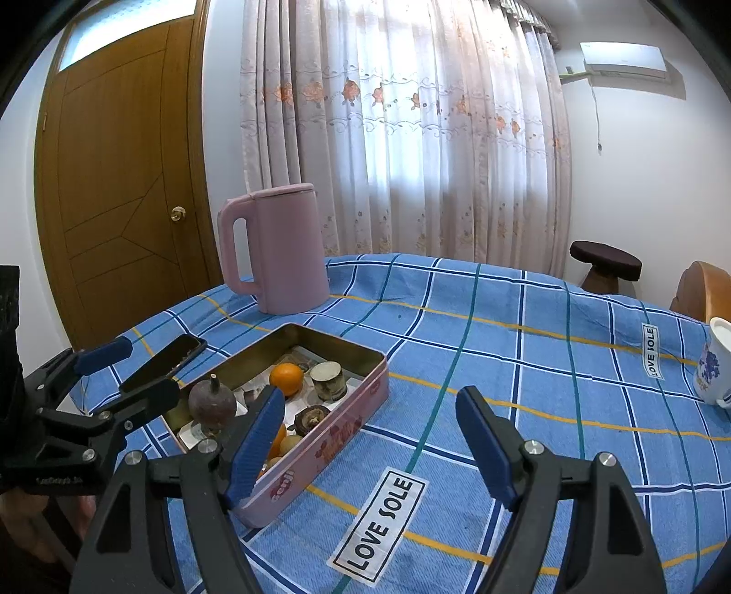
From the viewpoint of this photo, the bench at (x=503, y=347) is 34 cm away.
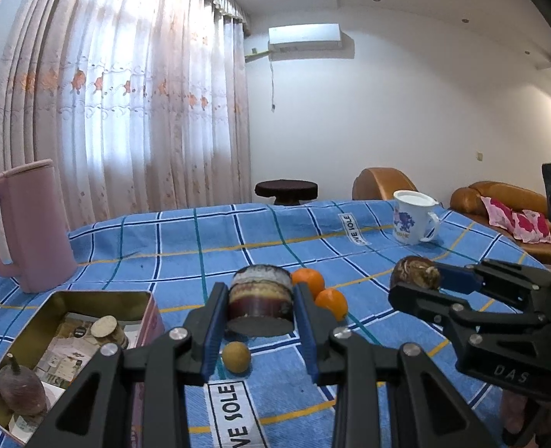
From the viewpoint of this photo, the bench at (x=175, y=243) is 41 cm away.
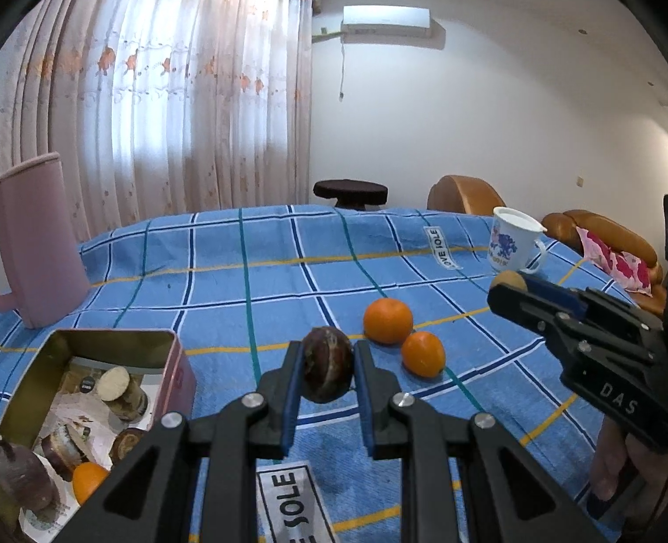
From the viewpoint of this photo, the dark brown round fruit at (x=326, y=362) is 12 cm away.
